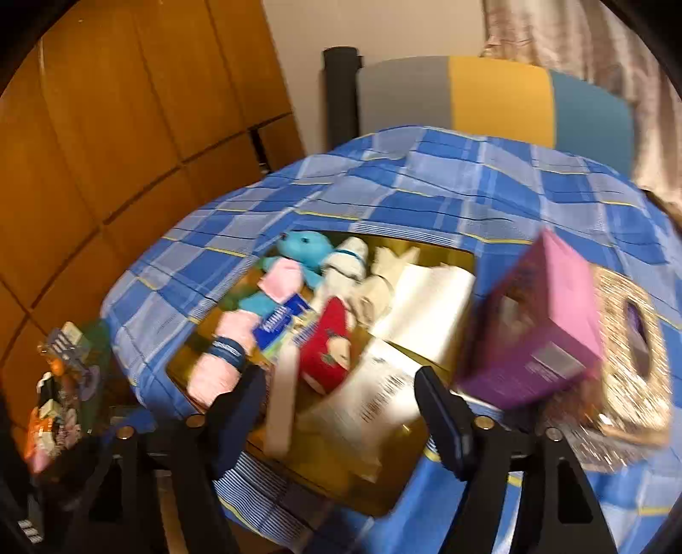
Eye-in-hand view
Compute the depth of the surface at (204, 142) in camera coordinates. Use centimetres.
Around 81.9 centimetres.
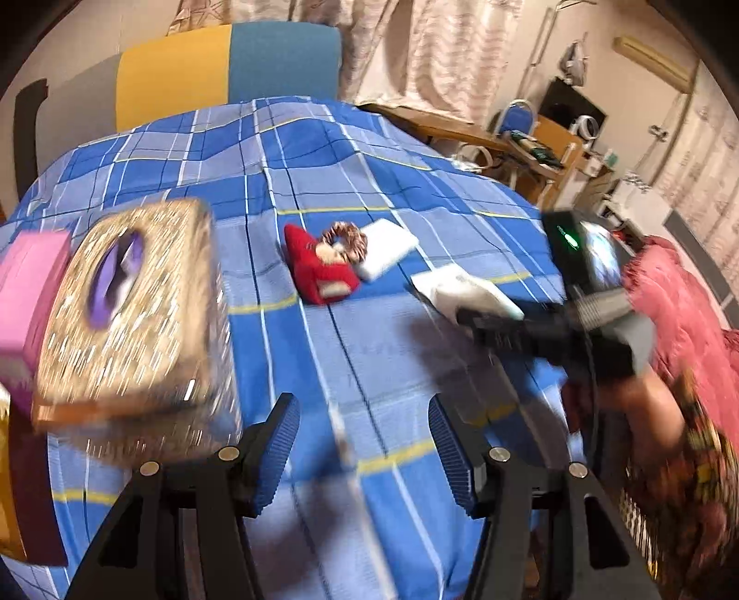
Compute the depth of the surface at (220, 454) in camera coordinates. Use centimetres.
Around 7.5 centimetres.
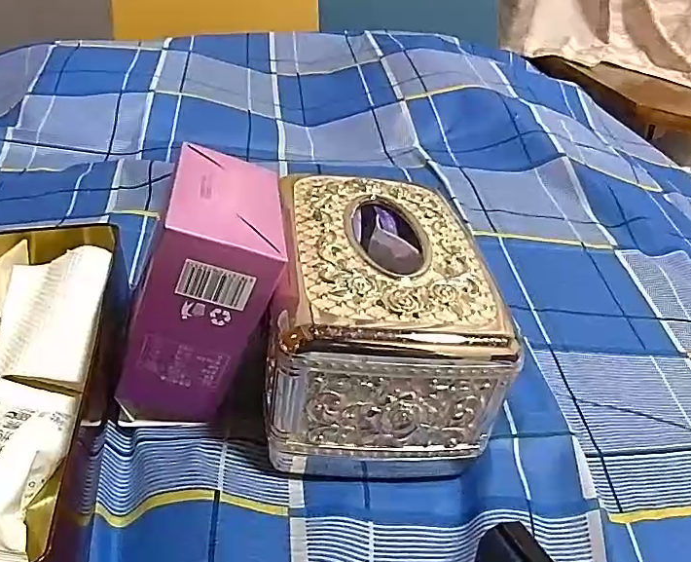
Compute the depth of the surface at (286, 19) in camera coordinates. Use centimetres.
Around 103.1 centimetres.
